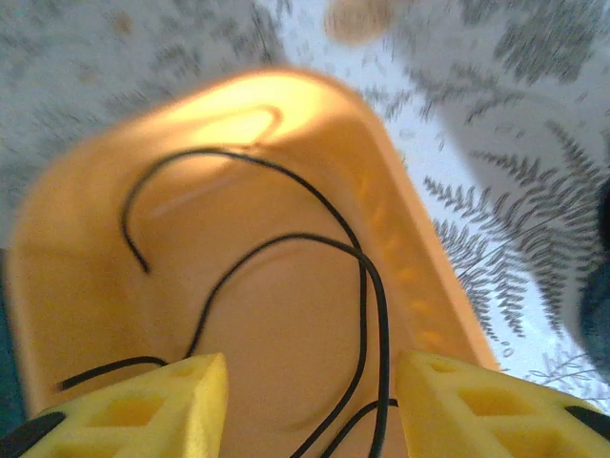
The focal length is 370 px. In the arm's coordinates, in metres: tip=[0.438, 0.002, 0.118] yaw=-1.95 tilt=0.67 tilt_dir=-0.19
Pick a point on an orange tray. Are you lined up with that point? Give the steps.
Orange tray: pixel (88, 310)
Spot straight below the gripper: (338, 340)
Gap right in the picture ≈ -0.117 m
Gap up in the picture ≈ 0.016 m
Picture right, in the arm's axes = (cos(yaw), sin(yaw)) = (cos(-1.95), sin(-1.95)) = (-0.370, -0.929)
Picture up, in the arm's axes = (-sin(yaw), cos(yaw)) = (0.929, -0.370)
Move = gap right · picture right + gap up · picture up = -0.117 · (-0.370, -0.929) + 0.016 · (0.929, -0.370) = (0.058, 0.103) m
Goal = tip + move = (0.438, 0.002) + (0.058, 0.103) = (0.496, 0.105) m
Distance to move = √(0.058² + 0.103²) = 0.118 m
Lined up (within 0.02 m)? 0.118 ≥ 0.02, so no
